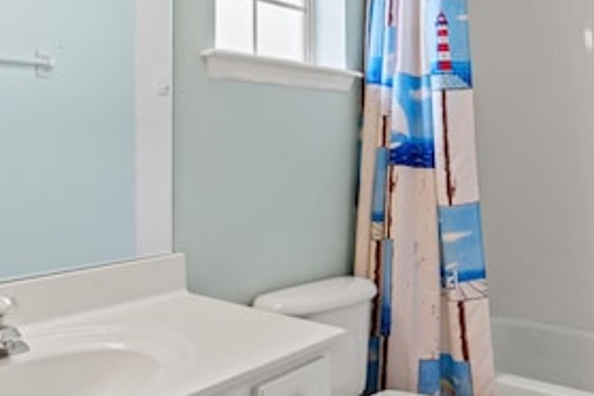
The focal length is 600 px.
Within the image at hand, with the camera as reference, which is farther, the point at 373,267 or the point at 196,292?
the point at 373,267

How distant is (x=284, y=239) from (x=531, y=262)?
4.13ft

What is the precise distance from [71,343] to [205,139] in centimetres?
61

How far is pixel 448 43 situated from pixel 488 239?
3.63 feet

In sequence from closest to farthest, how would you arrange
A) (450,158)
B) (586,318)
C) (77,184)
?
(77,184)
(450,158)
(586,318)

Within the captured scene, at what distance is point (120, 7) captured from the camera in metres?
1.40

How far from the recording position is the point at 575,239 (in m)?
2.38

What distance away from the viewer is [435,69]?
6.13 feet

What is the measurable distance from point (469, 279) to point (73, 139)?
49.0 inches

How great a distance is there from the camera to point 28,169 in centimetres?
129

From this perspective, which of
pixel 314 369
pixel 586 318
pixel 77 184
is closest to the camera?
pixel 314 369

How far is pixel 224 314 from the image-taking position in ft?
4.37

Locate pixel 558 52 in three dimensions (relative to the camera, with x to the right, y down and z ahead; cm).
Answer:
(110, -61, 235)

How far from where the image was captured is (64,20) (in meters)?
1.32

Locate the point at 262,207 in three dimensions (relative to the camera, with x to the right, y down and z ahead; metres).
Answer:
(-0.09, 0.02, 1.75)

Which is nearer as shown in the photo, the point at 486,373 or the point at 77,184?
the point at 77,184

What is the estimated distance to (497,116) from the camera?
101 inches

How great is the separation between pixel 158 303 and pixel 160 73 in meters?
0.54

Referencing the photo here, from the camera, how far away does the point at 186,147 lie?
155 centimetres

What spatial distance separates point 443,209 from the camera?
1.89 meters

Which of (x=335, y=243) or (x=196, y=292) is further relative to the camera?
(x=335, y=243)

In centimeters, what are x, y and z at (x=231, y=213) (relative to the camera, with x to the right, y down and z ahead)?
(-17, 3, 167)

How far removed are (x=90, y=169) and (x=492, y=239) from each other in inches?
72.5
